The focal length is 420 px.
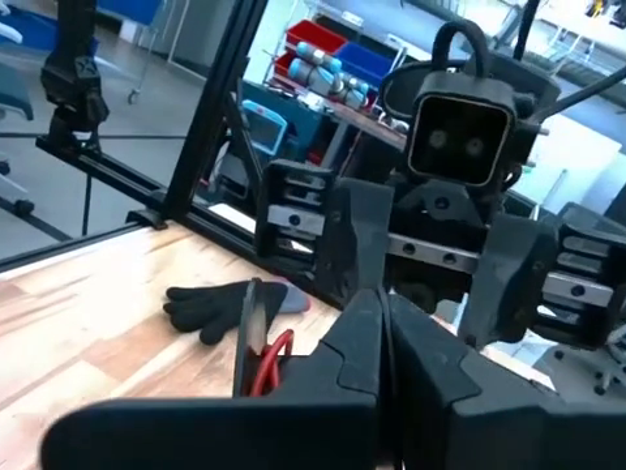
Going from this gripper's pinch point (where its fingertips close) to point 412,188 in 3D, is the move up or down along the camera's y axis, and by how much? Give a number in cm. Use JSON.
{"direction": "up", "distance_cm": 4.4}

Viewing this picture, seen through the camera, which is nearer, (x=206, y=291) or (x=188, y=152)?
(x=206, y=291)

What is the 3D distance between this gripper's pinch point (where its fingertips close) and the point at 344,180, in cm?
10.0

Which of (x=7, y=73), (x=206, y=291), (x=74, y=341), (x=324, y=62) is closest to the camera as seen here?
(x=74, y=341)

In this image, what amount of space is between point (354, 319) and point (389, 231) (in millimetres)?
134

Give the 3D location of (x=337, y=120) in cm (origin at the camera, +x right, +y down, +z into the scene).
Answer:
(14.9, -68.2, 252.0)

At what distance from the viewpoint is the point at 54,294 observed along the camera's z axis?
458 millimetres

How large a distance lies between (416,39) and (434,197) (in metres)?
5.13

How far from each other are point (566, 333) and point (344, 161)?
2.66 m

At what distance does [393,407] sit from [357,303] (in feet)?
0.08

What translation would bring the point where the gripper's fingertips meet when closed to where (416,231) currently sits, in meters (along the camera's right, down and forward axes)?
(0.035, -0.021, 0.104)

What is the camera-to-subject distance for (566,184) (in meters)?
4.25

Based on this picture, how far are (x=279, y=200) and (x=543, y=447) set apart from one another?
20.0 centimetres

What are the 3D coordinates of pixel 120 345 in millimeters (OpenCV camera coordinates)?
(-190, 110, 431)

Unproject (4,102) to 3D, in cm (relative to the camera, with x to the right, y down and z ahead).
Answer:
(-118.7, -51.2, 170.6)

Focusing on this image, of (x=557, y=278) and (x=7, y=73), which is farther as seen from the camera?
(x=7, y=73)

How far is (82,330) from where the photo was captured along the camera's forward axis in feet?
1.41

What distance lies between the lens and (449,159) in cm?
21.5

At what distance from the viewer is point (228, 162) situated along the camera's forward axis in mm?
2766

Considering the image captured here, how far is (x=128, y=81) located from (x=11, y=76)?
267.4 centimetres

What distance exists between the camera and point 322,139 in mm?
2584

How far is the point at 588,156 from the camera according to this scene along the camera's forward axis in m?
4.19

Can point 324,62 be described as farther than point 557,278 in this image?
Yes

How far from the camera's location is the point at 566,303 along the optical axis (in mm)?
195

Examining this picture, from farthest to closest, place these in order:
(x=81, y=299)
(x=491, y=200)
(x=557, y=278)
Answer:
(x=81, y=299)
(x=491, y=200)
(x=557, y=278)

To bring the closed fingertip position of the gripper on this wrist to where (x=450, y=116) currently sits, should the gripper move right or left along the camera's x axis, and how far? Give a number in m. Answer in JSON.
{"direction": "right", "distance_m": 0.050}

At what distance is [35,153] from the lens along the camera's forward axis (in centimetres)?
253.4
